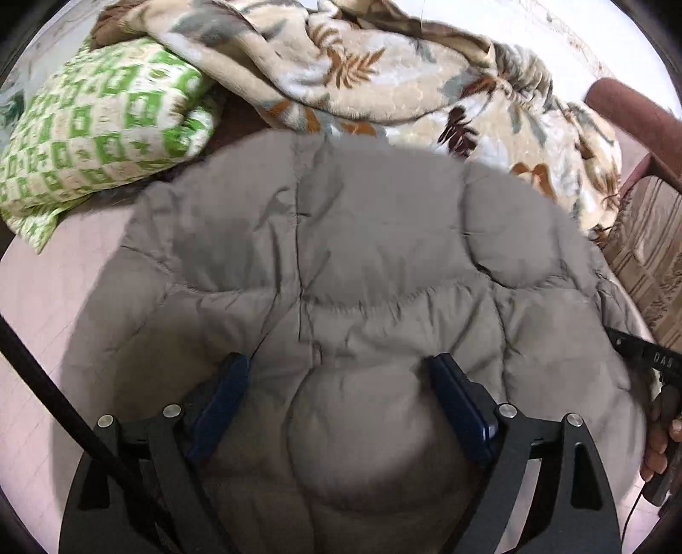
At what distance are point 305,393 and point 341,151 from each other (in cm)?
11.3

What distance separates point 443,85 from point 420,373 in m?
0.343

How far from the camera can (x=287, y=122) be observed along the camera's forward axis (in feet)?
0.739

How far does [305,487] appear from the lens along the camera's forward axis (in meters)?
0.068

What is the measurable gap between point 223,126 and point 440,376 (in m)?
0.337

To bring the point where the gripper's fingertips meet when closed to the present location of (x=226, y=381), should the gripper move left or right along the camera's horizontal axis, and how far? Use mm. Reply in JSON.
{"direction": "left", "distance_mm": 39}

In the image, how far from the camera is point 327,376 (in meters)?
0.091

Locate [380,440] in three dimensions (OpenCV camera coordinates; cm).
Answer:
(1.4, 5.1, 7.5)

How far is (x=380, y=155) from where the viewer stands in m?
0.126

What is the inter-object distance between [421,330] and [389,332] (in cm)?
1.4

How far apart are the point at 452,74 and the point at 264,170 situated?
0.325 m

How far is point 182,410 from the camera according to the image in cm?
6.6

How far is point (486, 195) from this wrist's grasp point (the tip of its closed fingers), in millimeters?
123

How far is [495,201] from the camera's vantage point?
131 millimetres

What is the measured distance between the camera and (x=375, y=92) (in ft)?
0.808

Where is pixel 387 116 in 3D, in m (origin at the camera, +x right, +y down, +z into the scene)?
(0.054, -0.190, 0.249)

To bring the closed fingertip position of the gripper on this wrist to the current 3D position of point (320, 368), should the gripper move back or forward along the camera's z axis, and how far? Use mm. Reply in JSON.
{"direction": "back", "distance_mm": 36}

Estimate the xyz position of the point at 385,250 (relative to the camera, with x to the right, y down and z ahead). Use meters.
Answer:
(0.020, -0.014, 0.110)

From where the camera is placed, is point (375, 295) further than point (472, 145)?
No

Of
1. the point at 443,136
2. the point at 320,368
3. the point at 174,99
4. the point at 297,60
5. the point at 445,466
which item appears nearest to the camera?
the point at 445,466

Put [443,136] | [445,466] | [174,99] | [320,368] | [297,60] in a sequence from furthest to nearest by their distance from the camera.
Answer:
[443,136] → [297,60] → [174,99] → [320,368] → [445,466]

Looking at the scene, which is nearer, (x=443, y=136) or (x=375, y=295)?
(x=375, y=295)

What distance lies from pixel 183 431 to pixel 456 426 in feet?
0.295

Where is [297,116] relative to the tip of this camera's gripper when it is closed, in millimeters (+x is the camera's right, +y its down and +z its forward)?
(-42, -203, 92)

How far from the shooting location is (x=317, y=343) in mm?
99

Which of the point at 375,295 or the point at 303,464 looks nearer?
the point at 303,464

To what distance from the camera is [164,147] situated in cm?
18.3
